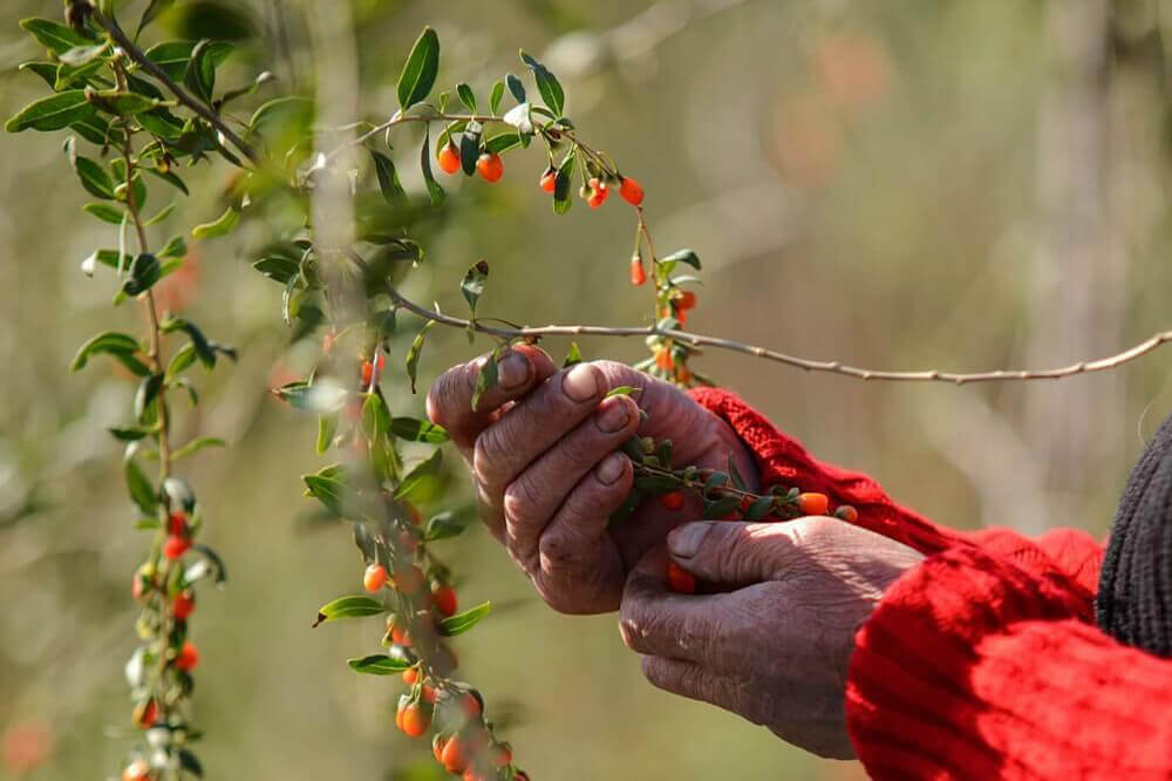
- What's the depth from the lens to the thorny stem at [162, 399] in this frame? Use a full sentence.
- The distance from the camera to the thorny stem at [162, 399] is 73.5 cm.
